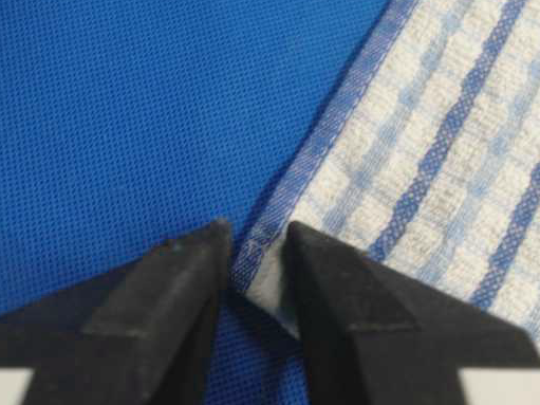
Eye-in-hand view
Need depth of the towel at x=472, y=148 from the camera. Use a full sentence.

The towel at x=472, y=148 is at a depth of 0.175 metres.

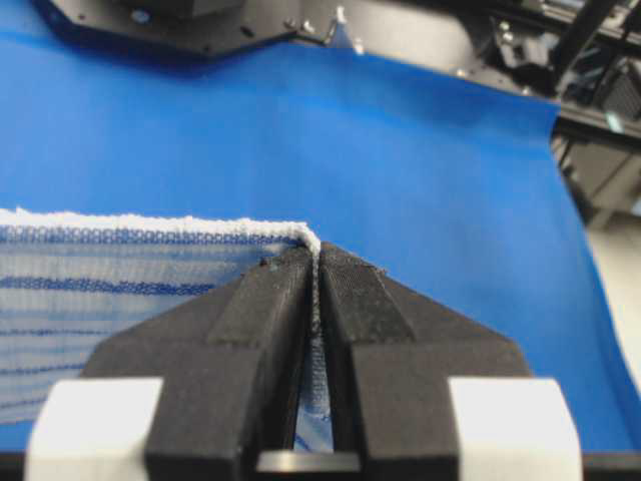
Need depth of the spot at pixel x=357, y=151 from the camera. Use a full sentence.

The spot at pixel x=357, y=151 is at a depth of 0.432 metres.

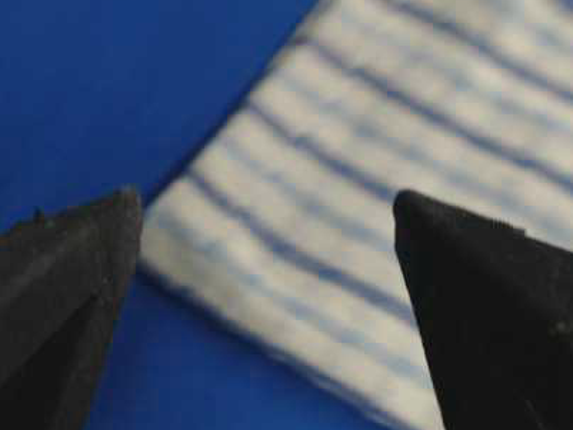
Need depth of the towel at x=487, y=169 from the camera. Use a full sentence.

The towel at x=487, y=169 is at a depth of 0.238 metres.

